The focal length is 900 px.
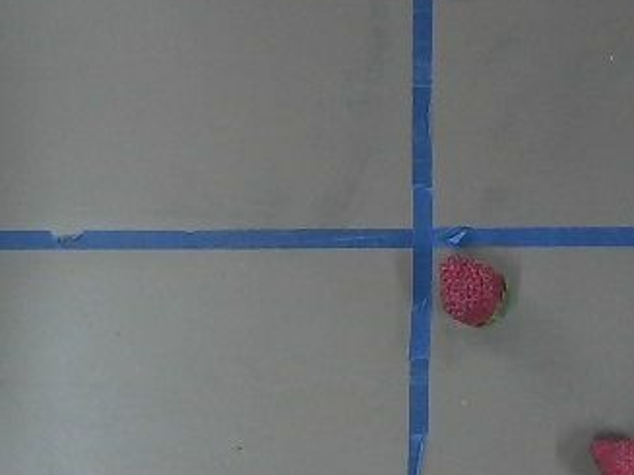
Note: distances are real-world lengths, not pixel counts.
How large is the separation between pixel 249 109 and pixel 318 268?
0.088 m

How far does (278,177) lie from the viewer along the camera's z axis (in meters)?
0.460

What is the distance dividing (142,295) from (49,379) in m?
0.065

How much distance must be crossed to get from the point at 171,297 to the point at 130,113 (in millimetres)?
96

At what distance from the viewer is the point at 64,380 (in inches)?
17.93

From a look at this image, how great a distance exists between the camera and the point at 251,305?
46.1 cm

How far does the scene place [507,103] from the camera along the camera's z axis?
0.466m

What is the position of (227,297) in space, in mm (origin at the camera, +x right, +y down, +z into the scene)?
(-46, 31, 460)

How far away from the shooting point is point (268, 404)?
0.462m

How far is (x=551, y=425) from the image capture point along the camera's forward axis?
1.549 feet

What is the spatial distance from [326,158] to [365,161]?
2.0 cm

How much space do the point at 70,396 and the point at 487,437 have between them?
0.217 metres

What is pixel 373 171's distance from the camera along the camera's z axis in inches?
18.23

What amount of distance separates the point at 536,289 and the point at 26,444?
27.5cm

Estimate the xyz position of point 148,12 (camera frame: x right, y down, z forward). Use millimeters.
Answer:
(-85, -113, 454)

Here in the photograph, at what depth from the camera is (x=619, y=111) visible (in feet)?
1.541

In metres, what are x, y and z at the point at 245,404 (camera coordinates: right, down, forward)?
(-0.037, 0.086, 0.462)

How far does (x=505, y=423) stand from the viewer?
18.52 inches
